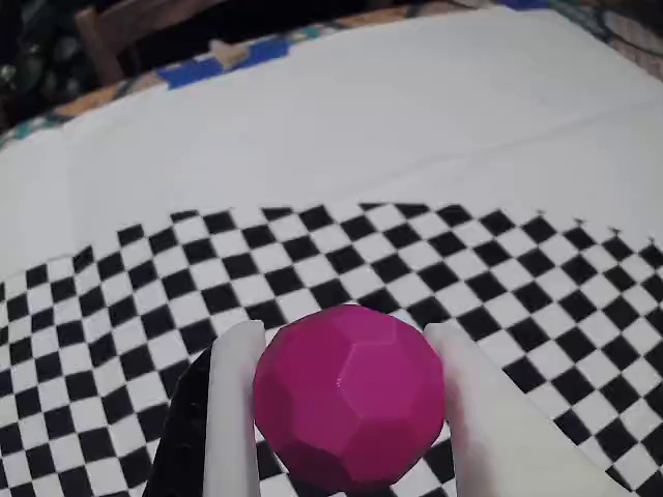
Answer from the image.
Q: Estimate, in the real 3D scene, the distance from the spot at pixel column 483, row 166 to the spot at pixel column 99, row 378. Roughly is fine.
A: about 0.30 m
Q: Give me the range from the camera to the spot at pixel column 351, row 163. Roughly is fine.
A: about 0.41 m
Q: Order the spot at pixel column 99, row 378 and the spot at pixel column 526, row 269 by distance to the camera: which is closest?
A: the spot at pixel column 99, row 378
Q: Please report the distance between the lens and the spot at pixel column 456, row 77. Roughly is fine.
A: about 0.50 m
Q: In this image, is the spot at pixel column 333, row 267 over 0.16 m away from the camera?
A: yep
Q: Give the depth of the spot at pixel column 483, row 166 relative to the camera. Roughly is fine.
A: about 0.41 m
